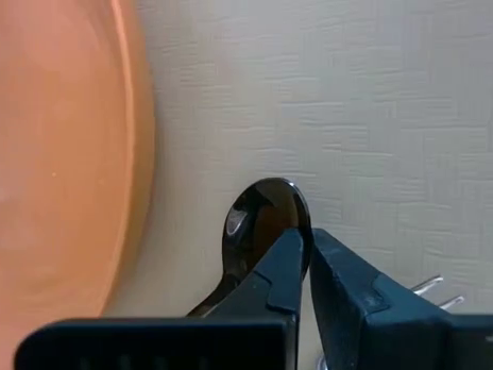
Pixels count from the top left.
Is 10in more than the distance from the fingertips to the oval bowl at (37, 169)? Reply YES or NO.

YES

